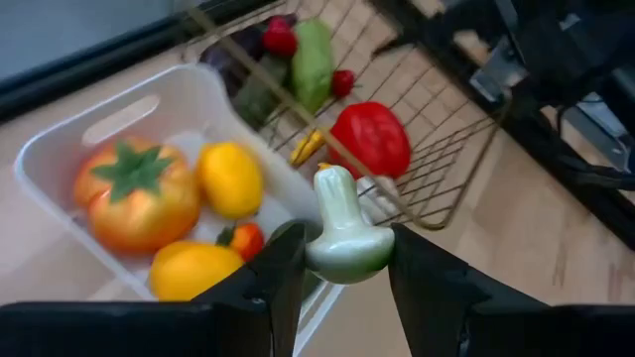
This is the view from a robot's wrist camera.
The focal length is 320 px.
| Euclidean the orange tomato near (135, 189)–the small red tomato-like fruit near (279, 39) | 214 millimeters |
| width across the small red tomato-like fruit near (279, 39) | 34 millimeters |
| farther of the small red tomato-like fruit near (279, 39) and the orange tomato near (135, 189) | The small red tomato-like fruit |
